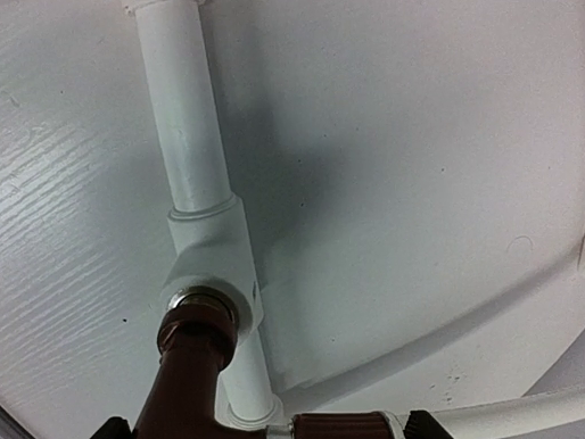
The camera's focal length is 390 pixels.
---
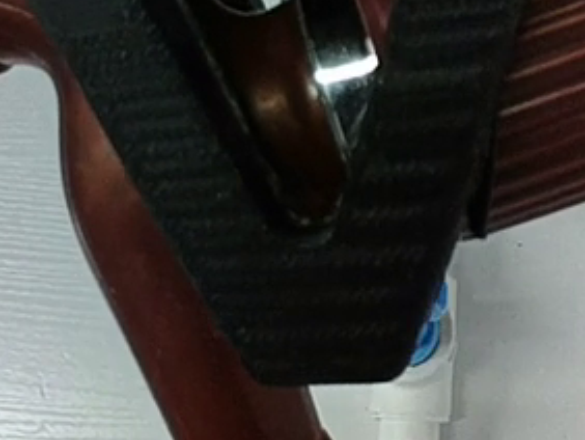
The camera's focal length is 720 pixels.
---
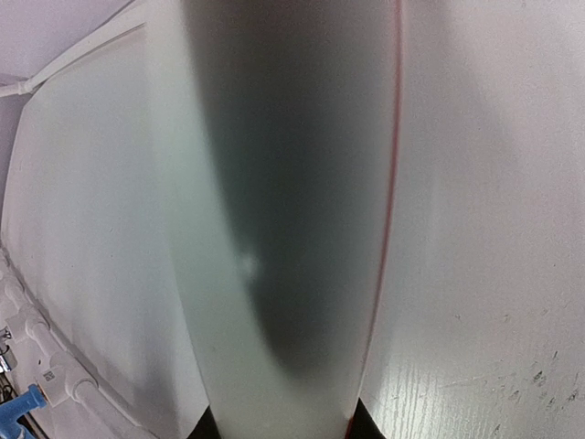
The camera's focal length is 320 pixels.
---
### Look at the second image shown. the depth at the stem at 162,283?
About 79 millimetres.

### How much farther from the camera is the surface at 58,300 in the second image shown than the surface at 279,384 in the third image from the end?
71 millimetres.

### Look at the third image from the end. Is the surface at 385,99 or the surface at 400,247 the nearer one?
The surface at 385,99.

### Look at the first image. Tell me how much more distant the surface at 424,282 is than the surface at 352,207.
About 44 millimetres.

